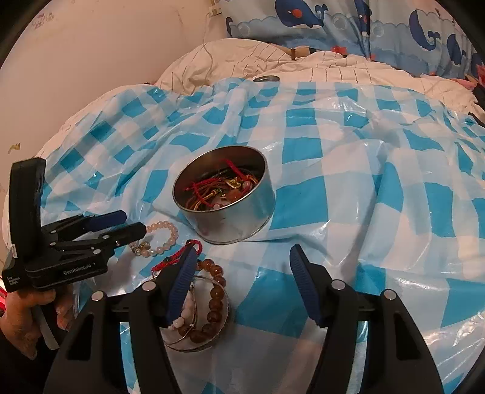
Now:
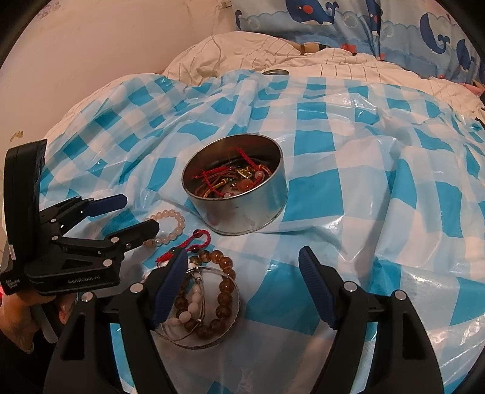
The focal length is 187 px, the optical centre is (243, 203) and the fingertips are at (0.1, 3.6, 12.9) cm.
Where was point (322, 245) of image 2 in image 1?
[308, 251]
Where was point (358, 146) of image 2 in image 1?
[345, 151]
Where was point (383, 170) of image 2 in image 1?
[370, 174]
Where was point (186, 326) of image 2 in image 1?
[180, 330]
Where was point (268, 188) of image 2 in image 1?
[254, 198]
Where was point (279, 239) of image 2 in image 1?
[267, 247]
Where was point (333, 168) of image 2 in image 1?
[319, 175]
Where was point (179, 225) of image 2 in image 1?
[173, 236]
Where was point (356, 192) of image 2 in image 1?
[341, 198]
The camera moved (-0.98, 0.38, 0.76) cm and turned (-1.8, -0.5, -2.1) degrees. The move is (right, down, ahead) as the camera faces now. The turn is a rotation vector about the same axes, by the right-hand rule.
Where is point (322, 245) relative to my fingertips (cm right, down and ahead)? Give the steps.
Match in image 1: (308, 251)
Lens distortion: too large to triangulate
Depth by eye ≈ 14.3 cm
Right of the camera ≈ 6.6 cm
Down from the camera ≈ 3.5 cm
From the fingertips = (right, down, depth) - fingertips = (6.6, 3.5, 14.3) - (0.1, 3.6, 12.9) = (6.5, -0.1, 1.4) cm
Between the fingers? no
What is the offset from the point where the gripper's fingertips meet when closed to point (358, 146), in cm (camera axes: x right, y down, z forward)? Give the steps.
Match in image 1: (345, 151)
Lens distortion: too large to triangulate
Depth by eye ≈ 17.6 cm
Right of the camera ≈ 13.0 cm
Down from the camera ≈ -6.5 cm
From the fingertips = (right, down, depth) - fingertips = (13.0, -6.5, 17.6) - (0.1, 3.6, 12.9) = (12.9, -10.1, 4.7) cm
Between the fingers? no
